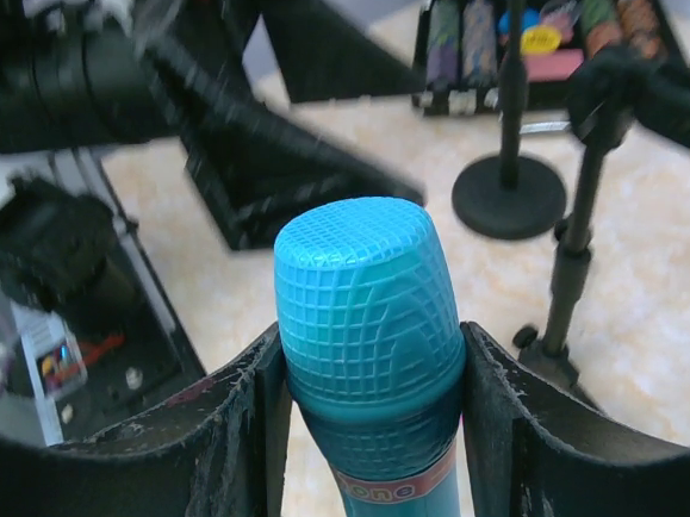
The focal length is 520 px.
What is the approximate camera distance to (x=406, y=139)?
1.903 ft

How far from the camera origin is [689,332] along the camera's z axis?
1.227 ft

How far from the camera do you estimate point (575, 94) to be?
0.177m

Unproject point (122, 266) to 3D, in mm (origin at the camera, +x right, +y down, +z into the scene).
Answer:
(-223, 8, 540)

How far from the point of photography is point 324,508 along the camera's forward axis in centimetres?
36.0

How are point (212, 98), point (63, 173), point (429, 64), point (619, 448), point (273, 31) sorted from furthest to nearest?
point (63, 173), point (429, 64), point (273, 31), point (212, 98), point (619, 448)

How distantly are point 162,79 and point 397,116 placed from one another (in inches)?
18.60

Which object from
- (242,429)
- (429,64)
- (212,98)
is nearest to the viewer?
(242,429)

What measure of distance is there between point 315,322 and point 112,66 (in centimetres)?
17.0

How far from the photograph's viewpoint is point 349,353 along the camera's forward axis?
10.5 centimetres

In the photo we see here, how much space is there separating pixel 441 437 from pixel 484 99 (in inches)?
19.72

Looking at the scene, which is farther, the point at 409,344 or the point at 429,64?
the point at 429,64

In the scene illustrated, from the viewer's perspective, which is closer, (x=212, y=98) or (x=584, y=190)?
(x=212, y=98)

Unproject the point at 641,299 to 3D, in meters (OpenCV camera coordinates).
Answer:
(0.244, 0.034, 0.400)

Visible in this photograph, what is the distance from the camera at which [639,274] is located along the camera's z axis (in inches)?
16.33

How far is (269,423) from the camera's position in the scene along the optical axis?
108 mm

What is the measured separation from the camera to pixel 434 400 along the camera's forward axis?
0.112m

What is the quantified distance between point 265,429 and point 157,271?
0.467 metres

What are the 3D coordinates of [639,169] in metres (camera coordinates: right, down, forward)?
(0.291, -0.088, 0.483)

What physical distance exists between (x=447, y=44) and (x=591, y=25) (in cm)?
17.1

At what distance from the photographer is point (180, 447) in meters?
0.067

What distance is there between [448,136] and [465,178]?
0.087 metres

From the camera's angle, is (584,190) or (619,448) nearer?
(619,448)
